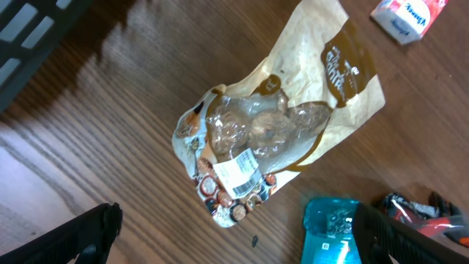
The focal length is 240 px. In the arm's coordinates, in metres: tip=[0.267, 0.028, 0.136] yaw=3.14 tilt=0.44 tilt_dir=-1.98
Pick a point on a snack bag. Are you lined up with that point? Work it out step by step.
Snack bag: at (264, 123)
Where the gripper would land: (209, 161)
Gap right in the image: about 0.048 m
Gap up in the image: about 0.036 m
Image right, in the arm's axes = (cos(yaw), sin(yaw)) = (cos(3.14), sin(3.14)) = (-1.000, 0.002)
Image up, in the arm's axes = (-sin(yaw), cos(yaw)) = (-0.002, -1.000)
Move = gap right * image right + gap up * image up = 0.048 * (-1.000, 0.002) + 0.036 * (-0.002, -1.000) = (-0.048, -0.036) m
New position = tip + move = (0.267, 0.028) + (-0.048, -0.036) = (0.219, -0.008) m
Distance to move = sqrt((-0.048)^2 + (-0.036)^2) = 0.060 m
Lined up (within 0.02 m)? 0.060 >= 0.02, so no
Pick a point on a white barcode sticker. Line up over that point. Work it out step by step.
White barcode sticker: at (238, 172)
Where the gripper would land: (209, 161)
Gap right in the image: about 0.026 m
Gap up in the image: about -0.010 m
Image right, in the arm's axes = (cos(yaw), sin(yaw)) = (cos(3.14), sin(3.14)) = (-1.000, 0.002)
Image up, in the arm's axes = (-sin(yaw), cos(yaw)) = (-0.002, -1.000)
Move = gap right * image right + gap up * image up = 0.026 * (-1.000, 0.002) + (-0.010) * (-0.002, -1.000) = (-0.026, 0.010) m
New position = tip + move = (0.267, 0.028) + (-0.026, 0.010) = (0.241, 0.038) m
Distance to move = sqrt((-0.026)^2 + 0.010^2) = 0.028 m
Lined up before moving (within 0.02 m)? 0.028 >= 0.02, so no
